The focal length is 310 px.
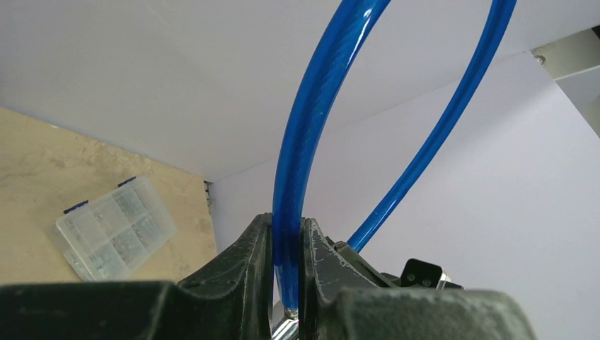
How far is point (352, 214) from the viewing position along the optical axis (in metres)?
0.776

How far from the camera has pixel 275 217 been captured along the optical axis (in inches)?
4.51

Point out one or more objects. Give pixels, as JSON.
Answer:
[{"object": "blue cable", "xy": [311, 120]}]

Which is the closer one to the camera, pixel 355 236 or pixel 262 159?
pixel 355 236

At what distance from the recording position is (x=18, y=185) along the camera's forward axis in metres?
0.434

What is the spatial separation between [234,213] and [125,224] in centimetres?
38.1

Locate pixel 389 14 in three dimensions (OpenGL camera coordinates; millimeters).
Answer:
(139, 253, -491)

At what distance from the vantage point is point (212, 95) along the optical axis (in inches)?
22.39

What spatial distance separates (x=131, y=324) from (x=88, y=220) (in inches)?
21.43

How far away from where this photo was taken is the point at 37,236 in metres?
0.435

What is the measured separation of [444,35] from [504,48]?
0.204 metres

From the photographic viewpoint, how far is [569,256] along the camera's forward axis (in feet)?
1.959

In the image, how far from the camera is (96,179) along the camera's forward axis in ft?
1.825

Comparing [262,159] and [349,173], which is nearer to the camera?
[349,173]

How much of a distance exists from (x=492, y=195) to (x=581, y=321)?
270 millimetres

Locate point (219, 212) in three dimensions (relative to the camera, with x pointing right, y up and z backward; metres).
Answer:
(-0.253, -0.125, -0.917)

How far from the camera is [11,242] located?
40.3 centimetres

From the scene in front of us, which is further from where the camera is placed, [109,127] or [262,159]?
[262,159]
